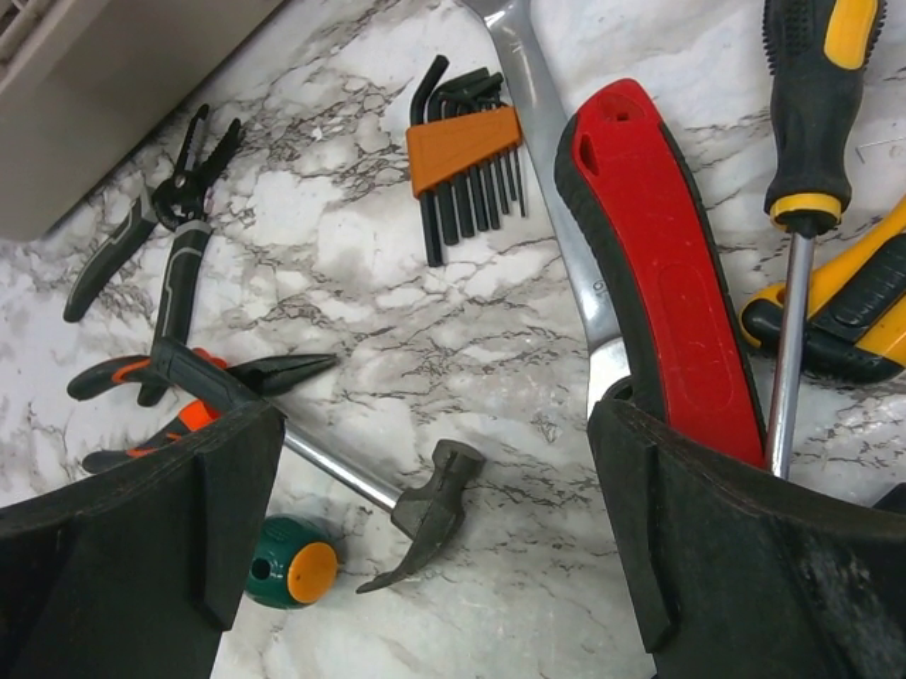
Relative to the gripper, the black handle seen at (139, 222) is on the left.
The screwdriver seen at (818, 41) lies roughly 14.8 centimeters from the fingertips.
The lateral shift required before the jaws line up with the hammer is 0.3 centimeters left.
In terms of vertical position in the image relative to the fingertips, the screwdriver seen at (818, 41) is further up.
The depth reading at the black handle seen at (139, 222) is 33.0 centimeters.
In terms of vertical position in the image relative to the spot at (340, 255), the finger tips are further down.
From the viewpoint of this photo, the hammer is 19.3 centimeters away.
